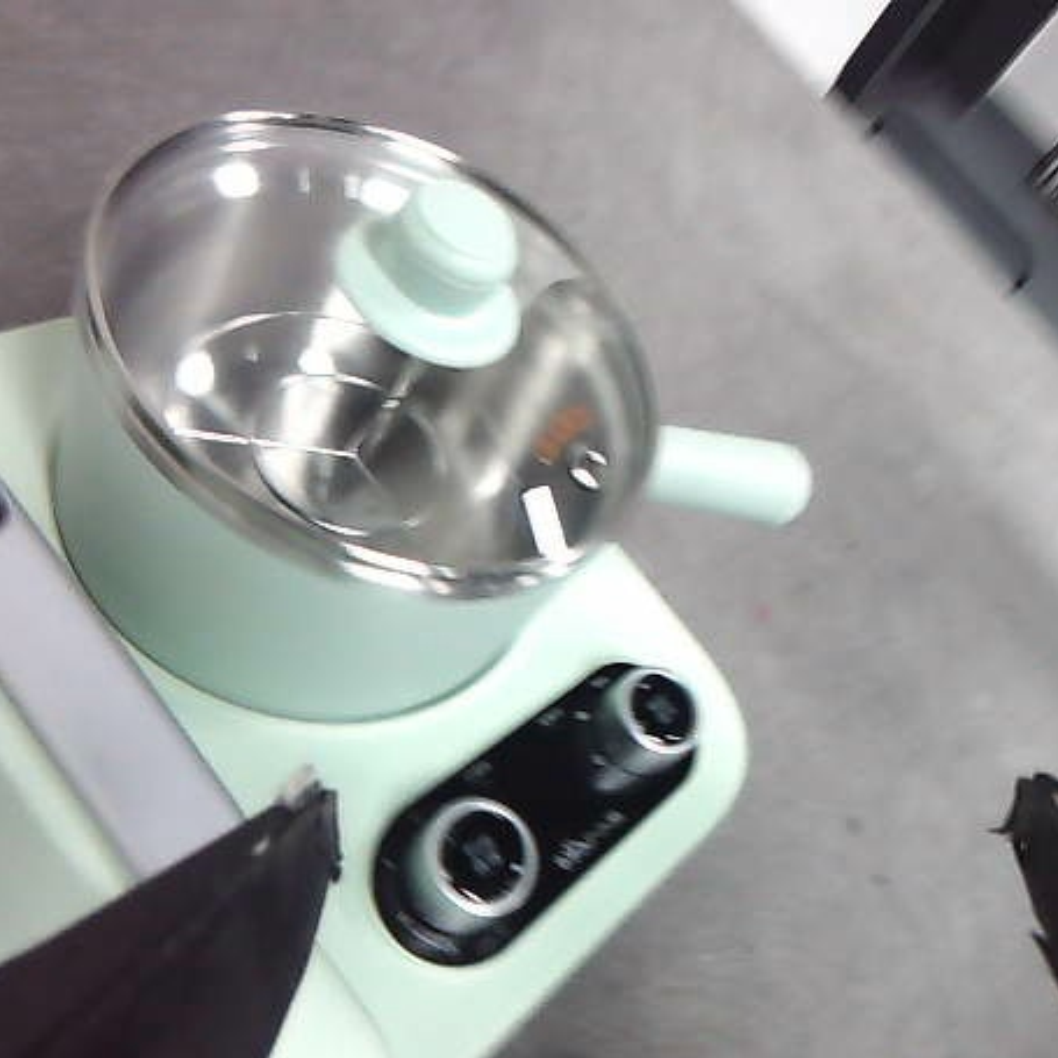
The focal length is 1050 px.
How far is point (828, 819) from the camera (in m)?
0.47
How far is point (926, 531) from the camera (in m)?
0.63
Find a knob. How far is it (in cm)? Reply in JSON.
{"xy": [470, 866], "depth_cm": 29.6}
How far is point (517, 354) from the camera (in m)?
0.31
